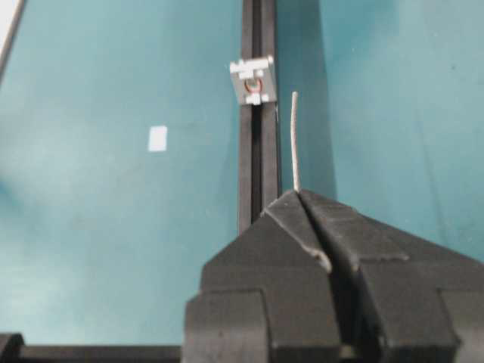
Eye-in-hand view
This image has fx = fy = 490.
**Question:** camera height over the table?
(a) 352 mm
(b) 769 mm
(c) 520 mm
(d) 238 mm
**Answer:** d

